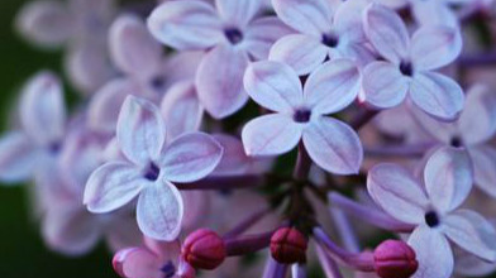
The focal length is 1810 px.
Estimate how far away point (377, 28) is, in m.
0.188
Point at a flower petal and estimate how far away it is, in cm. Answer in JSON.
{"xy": [222, 80], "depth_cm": 19.1}
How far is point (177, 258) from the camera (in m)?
0.185
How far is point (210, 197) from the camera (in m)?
0.199
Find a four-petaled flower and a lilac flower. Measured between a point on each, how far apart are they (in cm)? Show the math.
Four-petaled flower: at (151, 169), depth ≈ 18.4 cm
Lilac flower: at (222, 33), depth ≈ 19.4 cm
Offset across the image ≈ 1.6 cm
Depth offset = 19.4 - 18.4 = 1.0 cm
Distance = √(offset across the image² + depth offset²) = √(1.6² + 1.0²) = 1.9 cm
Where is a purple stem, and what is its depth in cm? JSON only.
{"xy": [224, 182], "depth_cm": 19.0}
